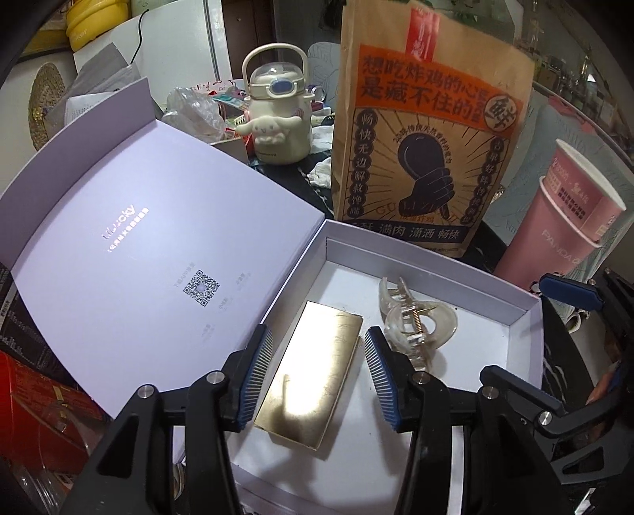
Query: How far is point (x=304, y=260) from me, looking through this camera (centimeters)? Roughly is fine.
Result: roughly 19 cm
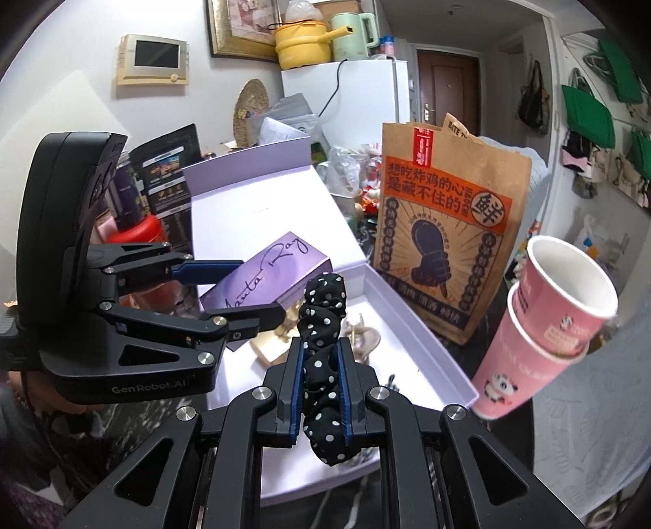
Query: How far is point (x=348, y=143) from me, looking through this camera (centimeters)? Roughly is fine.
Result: roughly 90 cm
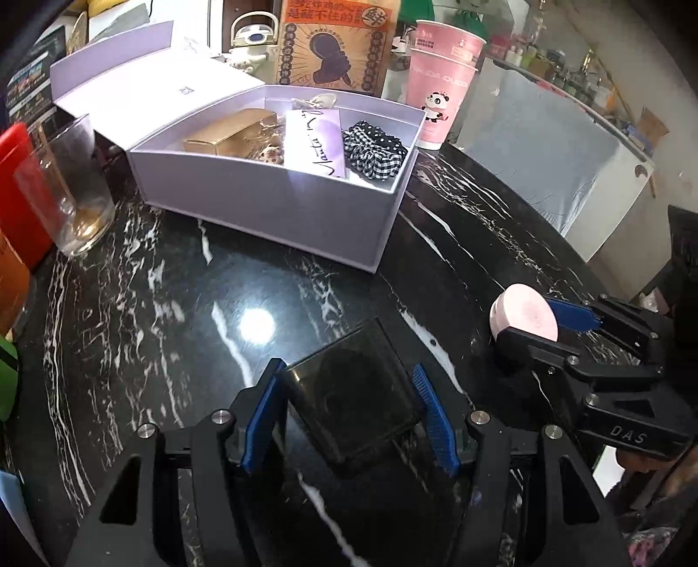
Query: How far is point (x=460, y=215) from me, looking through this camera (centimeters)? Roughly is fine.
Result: roughly 22 cm
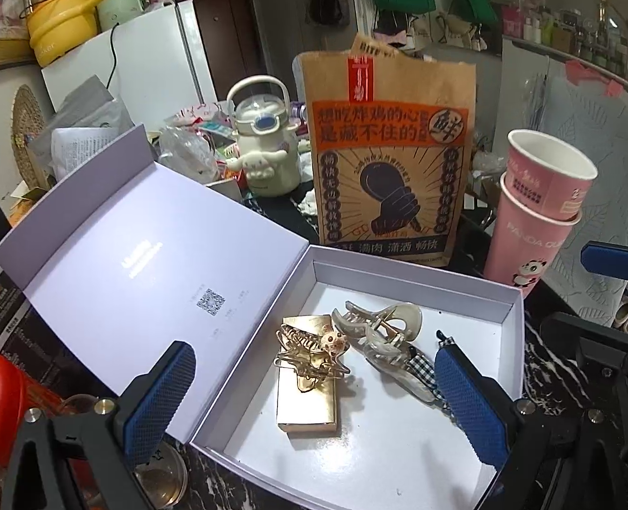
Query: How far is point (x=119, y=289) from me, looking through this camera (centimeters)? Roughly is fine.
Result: roughly 21 cm
